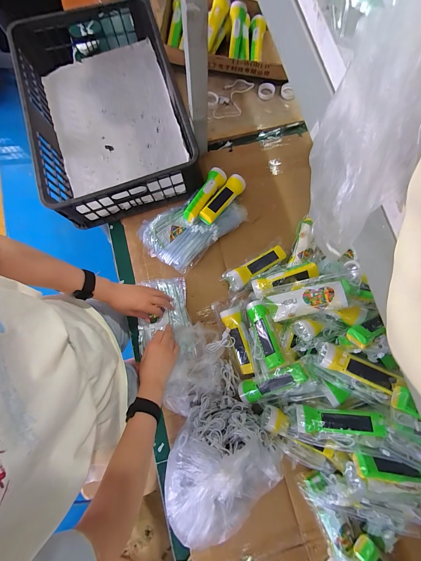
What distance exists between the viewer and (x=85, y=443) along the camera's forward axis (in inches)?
12.33

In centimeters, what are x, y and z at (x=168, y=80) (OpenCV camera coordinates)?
(-12.2, -58.6, 70.8)

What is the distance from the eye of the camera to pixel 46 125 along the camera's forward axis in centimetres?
72.6

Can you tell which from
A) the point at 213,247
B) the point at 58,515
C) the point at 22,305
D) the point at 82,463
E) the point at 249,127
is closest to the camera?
the point at 58,515

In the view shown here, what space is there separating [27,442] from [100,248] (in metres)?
1.808

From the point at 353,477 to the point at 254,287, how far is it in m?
0.467

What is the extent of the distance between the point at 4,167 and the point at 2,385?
6.843 ft

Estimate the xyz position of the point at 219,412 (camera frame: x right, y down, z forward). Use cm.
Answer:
(2.2, 31.5, 55.5)

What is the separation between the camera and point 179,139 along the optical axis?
73.1 cm

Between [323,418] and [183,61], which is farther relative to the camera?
[183,61]

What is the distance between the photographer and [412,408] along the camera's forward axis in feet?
1.324

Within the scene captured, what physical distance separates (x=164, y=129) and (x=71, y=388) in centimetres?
75.6

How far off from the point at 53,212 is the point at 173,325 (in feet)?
5.515

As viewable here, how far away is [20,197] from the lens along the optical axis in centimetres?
172.8

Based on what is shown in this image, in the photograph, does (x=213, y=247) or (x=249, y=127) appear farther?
(x=249, y=127)

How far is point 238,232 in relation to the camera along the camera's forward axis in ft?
2.333

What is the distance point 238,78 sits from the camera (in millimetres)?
804

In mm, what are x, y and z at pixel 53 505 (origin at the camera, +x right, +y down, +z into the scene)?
(-158, 228, 238)

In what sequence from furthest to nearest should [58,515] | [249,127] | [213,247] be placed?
1. [249,127]
2. [213,247]
3. [58,515]

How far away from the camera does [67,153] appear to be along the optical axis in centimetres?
75.5

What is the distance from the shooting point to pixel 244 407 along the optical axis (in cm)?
55.7

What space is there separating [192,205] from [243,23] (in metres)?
0.666

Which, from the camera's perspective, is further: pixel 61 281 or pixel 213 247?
pixel 213 247
